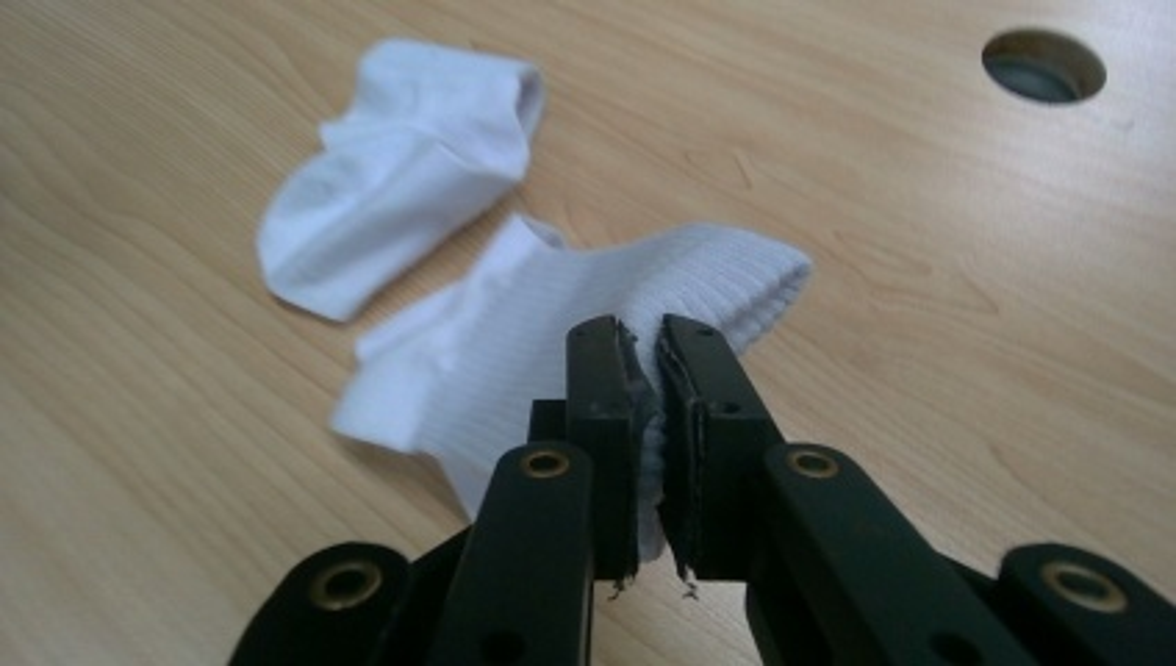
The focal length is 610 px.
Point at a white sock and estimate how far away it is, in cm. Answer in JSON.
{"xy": [422, 159], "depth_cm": 21.8}
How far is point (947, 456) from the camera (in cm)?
19.1
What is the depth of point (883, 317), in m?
0.21
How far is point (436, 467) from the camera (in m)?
0.20
